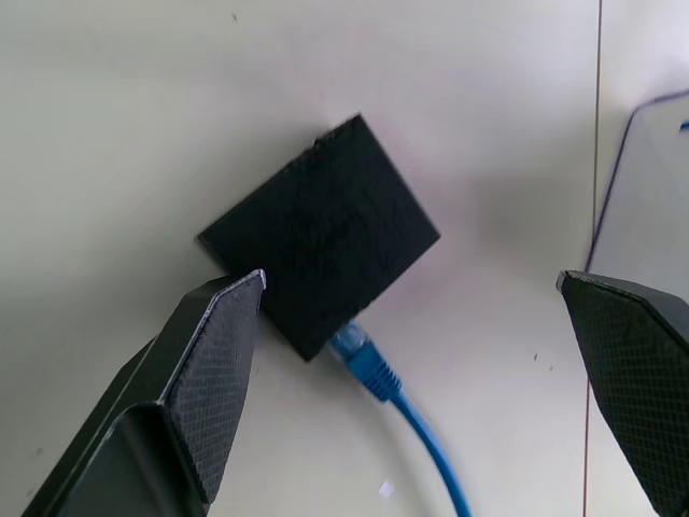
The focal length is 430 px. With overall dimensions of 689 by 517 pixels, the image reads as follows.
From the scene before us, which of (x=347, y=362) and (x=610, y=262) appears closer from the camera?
(x=347, y=362)

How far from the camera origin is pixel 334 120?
12.2 cm

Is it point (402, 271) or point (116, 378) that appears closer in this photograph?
point (116, 378)

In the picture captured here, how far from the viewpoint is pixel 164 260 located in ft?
0.33

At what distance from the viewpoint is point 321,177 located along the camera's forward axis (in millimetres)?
106

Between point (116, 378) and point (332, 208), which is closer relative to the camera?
point (116, 378)

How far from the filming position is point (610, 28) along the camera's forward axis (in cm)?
18.2

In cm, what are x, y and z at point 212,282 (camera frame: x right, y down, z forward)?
(-2.5, 0.5, 8.6)

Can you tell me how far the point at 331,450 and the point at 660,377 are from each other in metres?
0.09

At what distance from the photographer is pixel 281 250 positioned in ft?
0.34

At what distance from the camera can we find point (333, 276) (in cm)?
10.8

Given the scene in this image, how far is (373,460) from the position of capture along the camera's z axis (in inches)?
5.07

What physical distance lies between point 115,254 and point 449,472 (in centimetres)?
11.5

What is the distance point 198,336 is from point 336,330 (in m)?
0.05

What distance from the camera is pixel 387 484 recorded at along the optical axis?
0.13 m

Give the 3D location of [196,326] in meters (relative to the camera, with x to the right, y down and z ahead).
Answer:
(-0.023, 0.011, 0.068)

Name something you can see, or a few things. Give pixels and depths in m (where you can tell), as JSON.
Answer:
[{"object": "blue Ethernet cable", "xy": [401, 404]}, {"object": "small black box", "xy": [319, 233], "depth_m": 0.107}]
